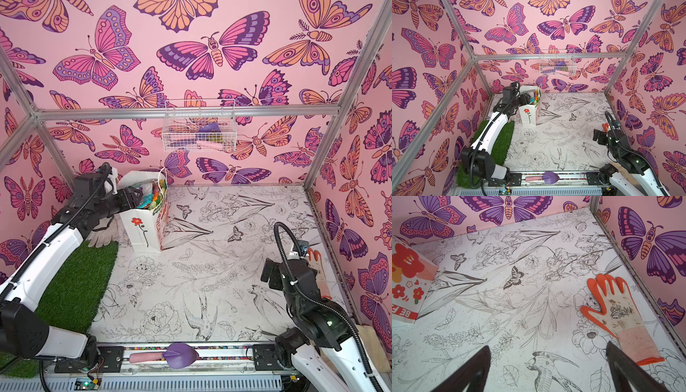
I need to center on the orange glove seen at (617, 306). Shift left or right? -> right
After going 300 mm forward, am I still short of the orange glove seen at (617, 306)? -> No
